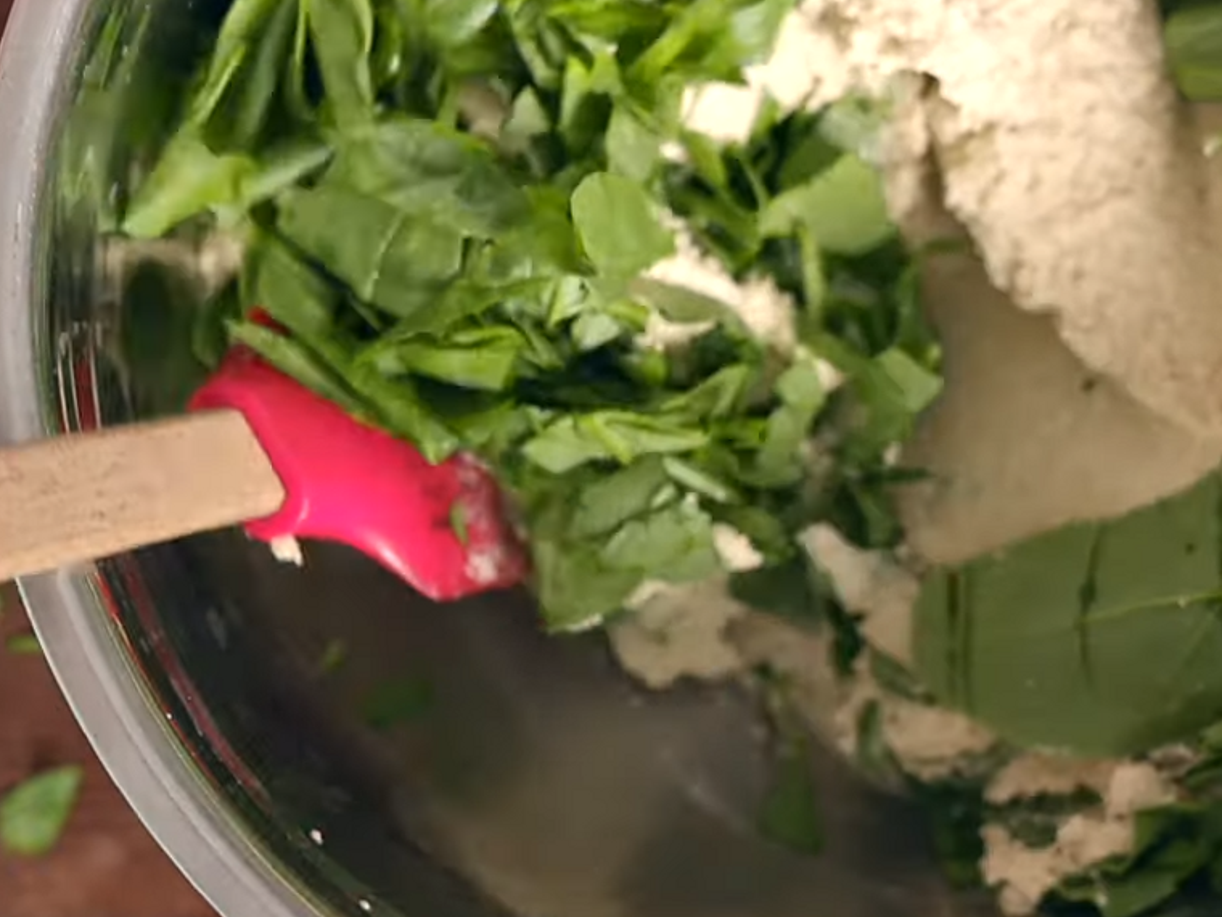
Camera distance of the wooden spatula handle? -> 43.2 cm.
Range to the pink spatula head? -> 50.8 cm.
How far apart are the wooden spatula handle at <81, 493> and the pink spatula head at <370, 486> in real space, point to point? -> 8.8 cm.
